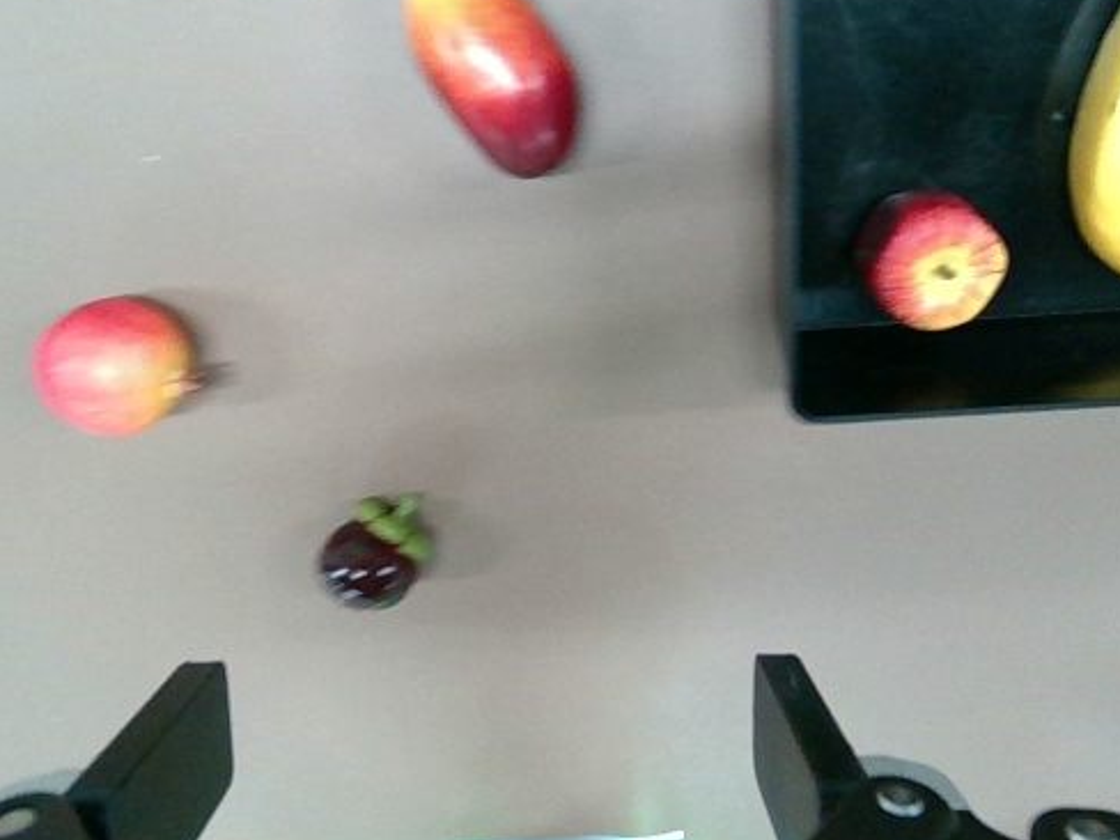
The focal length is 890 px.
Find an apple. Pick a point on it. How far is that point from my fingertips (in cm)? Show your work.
Where the fingertips would meet: pixel (497, 679), depth ≈ 16.4 cm
Apple: pixel (930, 258), depth ≈ 43.3 cm
Forward = object depth − fingertip depth = 43.3 − 16.4 = 26.9 cm
Right of the fingertips ≈ 19.5 cm
Down from the fingertips ≈ -10.4 cm
Distance = √(forward² + right² + down²) = √(26.9² + 19.5² + (-10.4)²) = 34.8 cm
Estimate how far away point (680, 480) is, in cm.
55.6
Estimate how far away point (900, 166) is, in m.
0.480
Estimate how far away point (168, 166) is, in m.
0.500
